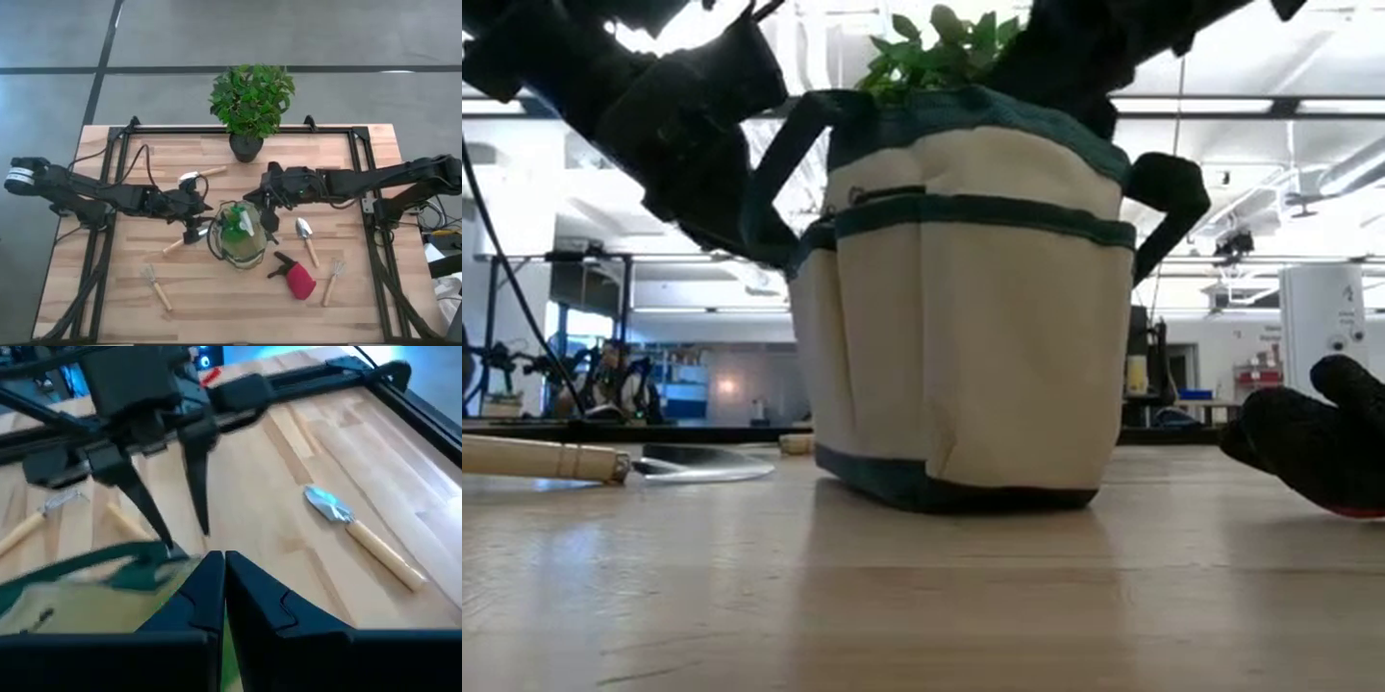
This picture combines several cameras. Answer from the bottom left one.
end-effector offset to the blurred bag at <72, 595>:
9 cm to the left; 7 cm down; 8 cm forward
